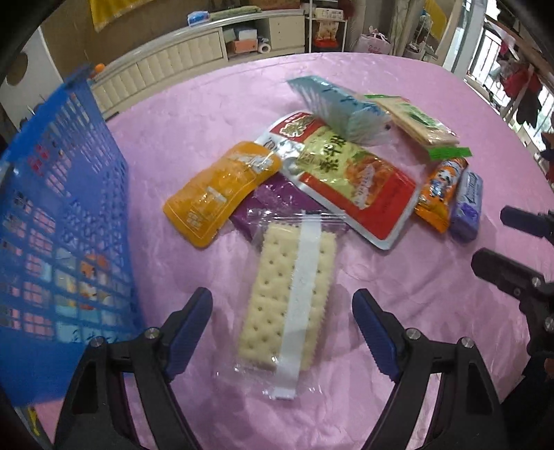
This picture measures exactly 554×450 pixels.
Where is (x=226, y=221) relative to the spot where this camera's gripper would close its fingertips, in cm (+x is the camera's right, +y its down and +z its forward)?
(-3.7, -4.2, 1.2)

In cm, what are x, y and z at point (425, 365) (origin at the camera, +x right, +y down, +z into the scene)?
(5.0, 4.6, 5.0)

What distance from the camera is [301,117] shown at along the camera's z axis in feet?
0.577

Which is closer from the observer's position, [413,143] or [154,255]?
[154,255]

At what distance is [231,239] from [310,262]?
5.8 cm

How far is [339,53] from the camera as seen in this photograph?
0.954 feet

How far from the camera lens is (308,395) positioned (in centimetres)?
9.6

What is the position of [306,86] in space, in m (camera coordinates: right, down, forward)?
(0.022, -0.122, 0.147)

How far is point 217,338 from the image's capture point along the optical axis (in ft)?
0.370

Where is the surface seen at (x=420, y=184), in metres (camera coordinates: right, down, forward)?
(0.121, -0.041, 0.151)

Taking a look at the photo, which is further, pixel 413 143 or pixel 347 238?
pixel 413 143

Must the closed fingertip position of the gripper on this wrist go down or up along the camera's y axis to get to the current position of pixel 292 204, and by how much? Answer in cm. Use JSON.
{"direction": "up", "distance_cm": 5.3}

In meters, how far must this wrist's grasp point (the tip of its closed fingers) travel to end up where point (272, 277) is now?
0.026

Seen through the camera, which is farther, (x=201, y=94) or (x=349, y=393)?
(x=201, y=94)

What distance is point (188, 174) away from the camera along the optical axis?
0.168 metres

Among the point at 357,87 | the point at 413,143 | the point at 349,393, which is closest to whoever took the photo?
the point at 349,393

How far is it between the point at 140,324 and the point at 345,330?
0.132m

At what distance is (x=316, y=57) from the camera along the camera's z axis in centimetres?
27.5

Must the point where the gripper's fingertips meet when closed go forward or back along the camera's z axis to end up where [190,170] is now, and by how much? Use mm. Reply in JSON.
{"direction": "forward", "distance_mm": 39}

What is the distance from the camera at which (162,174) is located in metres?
0.170

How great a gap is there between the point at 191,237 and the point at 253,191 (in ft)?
0.174

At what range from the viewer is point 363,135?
0.477 ft

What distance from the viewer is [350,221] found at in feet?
0.444

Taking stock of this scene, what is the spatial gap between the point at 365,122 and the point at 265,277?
128 mm

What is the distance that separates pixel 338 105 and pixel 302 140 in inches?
1.60

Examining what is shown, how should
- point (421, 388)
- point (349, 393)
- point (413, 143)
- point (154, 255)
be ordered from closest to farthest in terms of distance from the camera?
1. point (421, 388)
2. point (349, 393)
3. point (154, 255)
4. point (413, 143)

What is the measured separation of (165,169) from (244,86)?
15.8 cm
